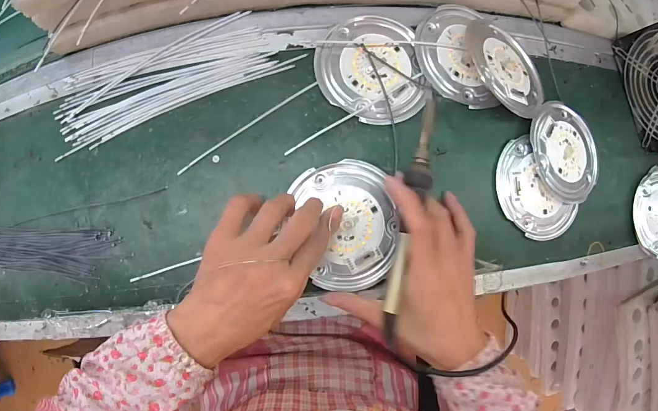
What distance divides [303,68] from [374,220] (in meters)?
0.15

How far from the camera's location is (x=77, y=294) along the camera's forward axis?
0.29 m

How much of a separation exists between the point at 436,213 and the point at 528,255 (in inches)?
5.16

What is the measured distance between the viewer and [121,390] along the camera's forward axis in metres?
0.22

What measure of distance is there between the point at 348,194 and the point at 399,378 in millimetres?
213

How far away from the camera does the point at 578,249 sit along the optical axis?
34.2 cm

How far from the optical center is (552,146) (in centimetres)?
33.1

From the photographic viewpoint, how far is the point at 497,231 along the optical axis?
0.33 metres

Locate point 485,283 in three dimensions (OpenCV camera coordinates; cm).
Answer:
(14.5, 7.0, 32.5)

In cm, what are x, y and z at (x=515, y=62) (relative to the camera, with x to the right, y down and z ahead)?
(18.2, -14.7, 32.7)

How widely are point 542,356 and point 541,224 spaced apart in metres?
0.75

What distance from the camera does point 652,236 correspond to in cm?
33.8

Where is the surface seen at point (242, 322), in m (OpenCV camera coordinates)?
(-0.059, 0.077, 0.242)

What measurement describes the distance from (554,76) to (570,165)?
101 millimetres

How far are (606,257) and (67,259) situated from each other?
0.56 meters

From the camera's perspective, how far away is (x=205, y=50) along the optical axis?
0.31 m

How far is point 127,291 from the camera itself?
29.4 centimetres

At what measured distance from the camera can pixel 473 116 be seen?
1.107 feet
